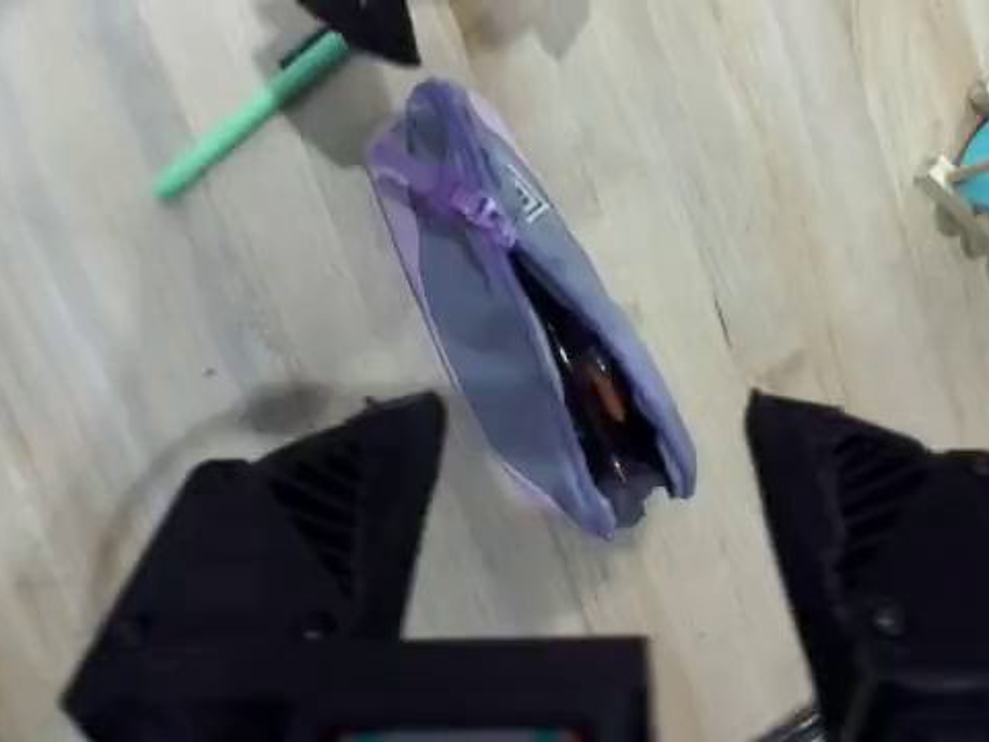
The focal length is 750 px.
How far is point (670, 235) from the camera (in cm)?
42.2
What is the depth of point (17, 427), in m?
0.332
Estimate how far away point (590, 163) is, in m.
0.407
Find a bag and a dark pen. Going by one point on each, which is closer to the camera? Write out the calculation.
Bag: at (522, 332), depth ≈ 30.4 cm
Dark pen: at (592, 392), depth ≈ 37.3 cm
Comparison: 30.4 < 37.3
Closer: bag
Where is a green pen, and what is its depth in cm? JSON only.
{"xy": [254, 120], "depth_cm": 35.4}
